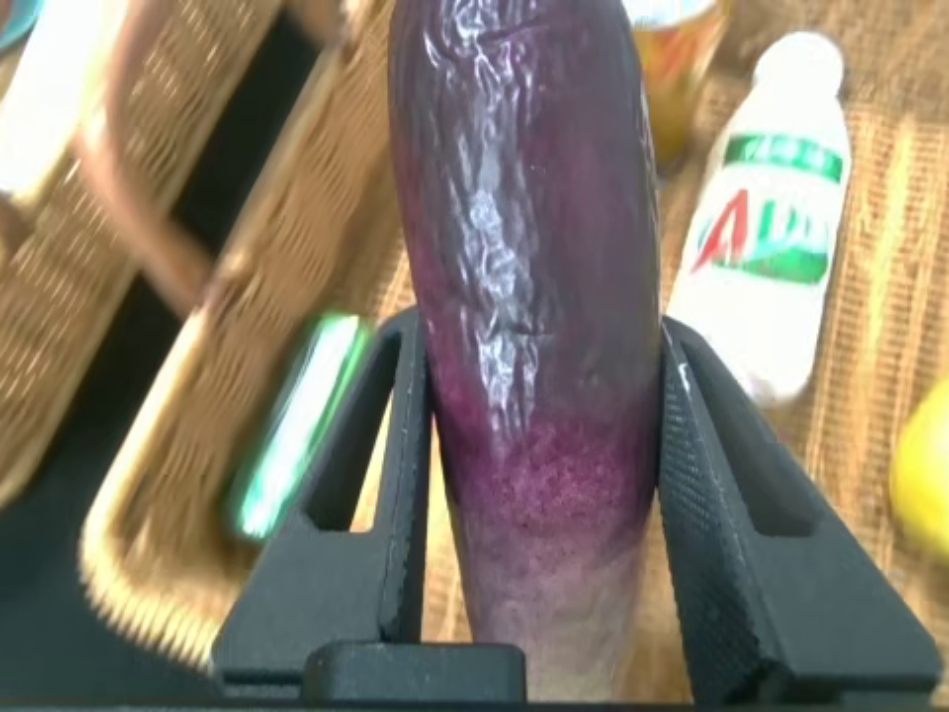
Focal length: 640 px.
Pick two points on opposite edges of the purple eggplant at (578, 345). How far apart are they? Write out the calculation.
True size ≈ 3.5 cm
Edge pixels: (427, 355), (662, 340)
Size in the image = √((662 - 427)² + (355 - 340)²) = 235 px
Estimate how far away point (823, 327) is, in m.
0.257
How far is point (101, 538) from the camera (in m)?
0.172
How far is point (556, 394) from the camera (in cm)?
8.9
